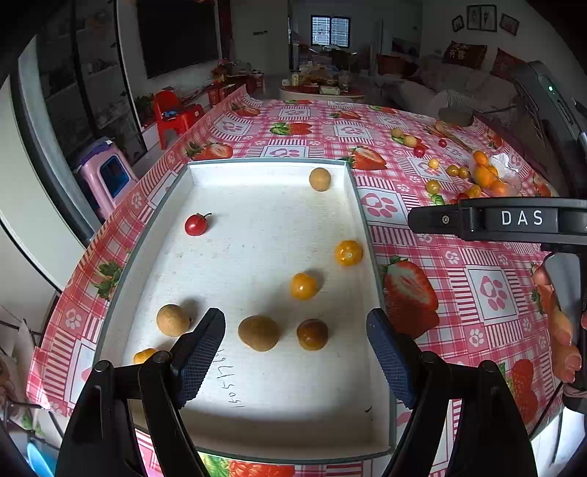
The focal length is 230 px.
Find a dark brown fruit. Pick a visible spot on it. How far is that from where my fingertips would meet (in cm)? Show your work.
Where the fingertips would meet: at (295, 310), depth ≈ 13.1 cm
Dark brown fruit: at (312, 334), depth ≈ 14.4 cm
Forward = object depth - fingertip depth = 14.4 - 13.1 = 1.3 cm
Right of the fingertips ≈ 1.1 cm
Down from the fingertips ≈ 2.1 cm
Distance = √(forward² + right² + down²) = √(1.3² + 1.1² + 2.1²) = 2.7 cm
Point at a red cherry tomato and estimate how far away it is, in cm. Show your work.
Location: (196, 224)
Opposite edges: (198, 213), (198, 236)
Size in the image = 236 - 213 = 23 px
True size ≈ 2.3 cm
Distance from the camera = focal length · true size / size in the image = 230 · 2.3 / 23 = 23.0 cm
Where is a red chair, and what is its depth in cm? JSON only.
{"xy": [166, 101], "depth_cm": 145.2}
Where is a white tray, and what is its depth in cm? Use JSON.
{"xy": [256, 396], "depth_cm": 13.1}
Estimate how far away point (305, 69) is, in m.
1.577
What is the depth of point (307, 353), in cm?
15.2
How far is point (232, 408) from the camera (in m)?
0.124
